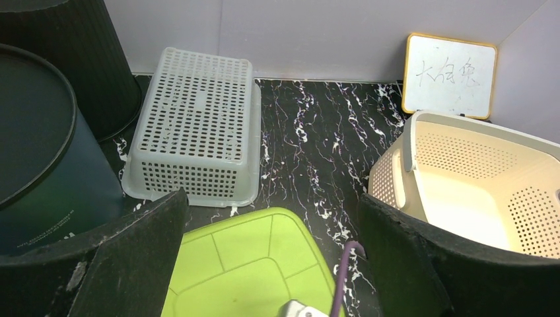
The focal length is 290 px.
Query: Toward which side of the photo does the white basket at (195, 148) have to be moved to sit in line with the gripper?
Result: right
Query: To be at the dark round bin at (61, 193), must the white basket at (195, 148) go farther from the camera or closer to it?
Result: closer
Query: moving the gripper 20 inches forward: do the fingertips end up past the black ribbed cylinder at (63, 29)?
Result: Yep.
